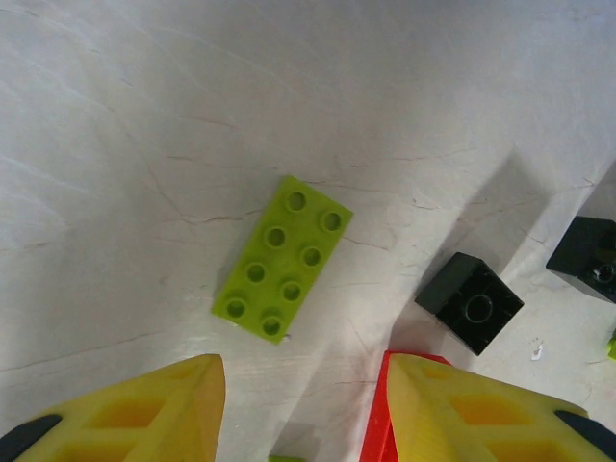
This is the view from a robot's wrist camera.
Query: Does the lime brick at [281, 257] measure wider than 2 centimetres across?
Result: Yes
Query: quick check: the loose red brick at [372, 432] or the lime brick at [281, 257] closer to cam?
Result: The lime brick
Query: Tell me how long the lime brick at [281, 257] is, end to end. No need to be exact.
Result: Approximately 6 centimetres
